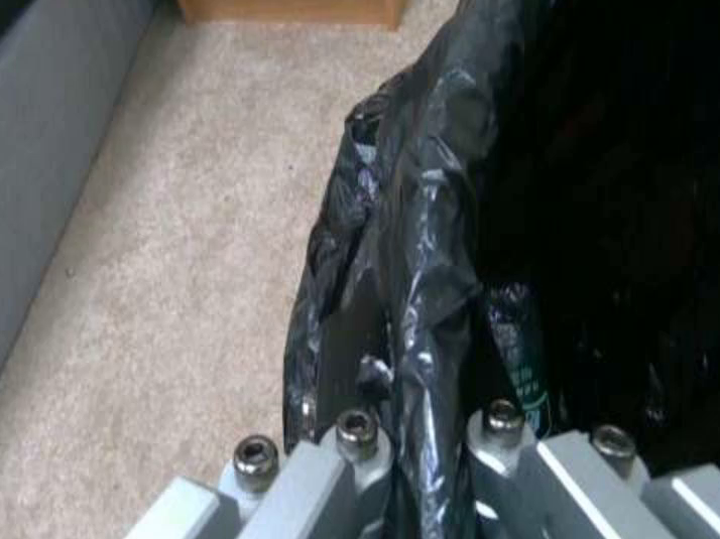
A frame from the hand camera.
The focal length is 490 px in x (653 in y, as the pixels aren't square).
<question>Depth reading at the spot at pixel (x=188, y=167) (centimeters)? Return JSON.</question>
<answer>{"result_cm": 69.0}</answer>
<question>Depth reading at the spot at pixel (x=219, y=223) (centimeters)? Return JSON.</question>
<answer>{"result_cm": 62.3}</answer>
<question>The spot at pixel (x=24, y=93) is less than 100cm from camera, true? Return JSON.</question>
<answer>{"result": true}</answer>
